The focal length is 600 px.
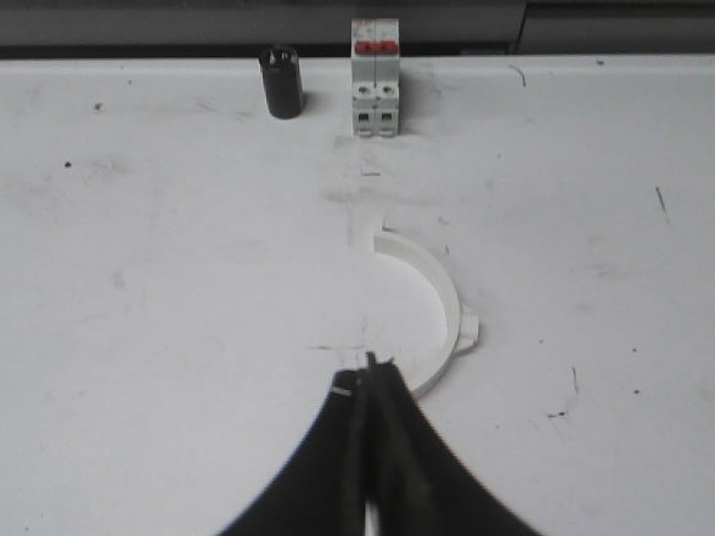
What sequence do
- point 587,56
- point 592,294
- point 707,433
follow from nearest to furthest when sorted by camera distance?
point 707,433 → point 592,294 → point 587,56

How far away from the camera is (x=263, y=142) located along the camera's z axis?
1.552ft

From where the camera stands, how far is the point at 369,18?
1.630 feet

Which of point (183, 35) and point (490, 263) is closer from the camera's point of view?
point (490, 263)

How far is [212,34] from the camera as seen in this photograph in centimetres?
51.4

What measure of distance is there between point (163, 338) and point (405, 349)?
15.5cm

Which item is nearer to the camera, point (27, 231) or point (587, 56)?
point (27, 231)

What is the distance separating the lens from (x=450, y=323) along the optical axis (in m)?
0.379

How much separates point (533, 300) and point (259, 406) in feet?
0.613

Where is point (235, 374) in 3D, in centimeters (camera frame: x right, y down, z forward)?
(-7.5, 6.6, 37.2)

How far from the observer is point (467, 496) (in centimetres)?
7.2

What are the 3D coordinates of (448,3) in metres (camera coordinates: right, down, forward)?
(0.073, -0.215, 0.481)

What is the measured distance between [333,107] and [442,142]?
96 millimetres

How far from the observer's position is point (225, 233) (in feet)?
1.406

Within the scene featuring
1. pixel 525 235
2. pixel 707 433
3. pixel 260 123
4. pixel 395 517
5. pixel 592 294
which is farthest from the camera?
pixel 260 123

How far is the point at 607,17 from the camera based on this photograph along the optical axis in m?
0.492

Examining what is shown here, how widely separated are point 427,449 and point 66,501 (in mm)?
322

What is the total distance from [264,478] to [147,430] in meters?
0.076

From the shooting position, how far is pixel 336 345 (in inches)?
15.01

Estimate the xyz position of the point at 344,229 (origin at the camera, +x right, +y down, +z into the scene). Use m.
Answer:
(-0.009, -0.028, 0.428)

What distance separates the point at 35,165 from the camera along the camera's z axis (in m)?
0.466

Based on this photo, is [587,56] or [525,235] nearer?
[525,235]

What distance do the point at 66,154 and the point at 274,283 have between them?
0.209m
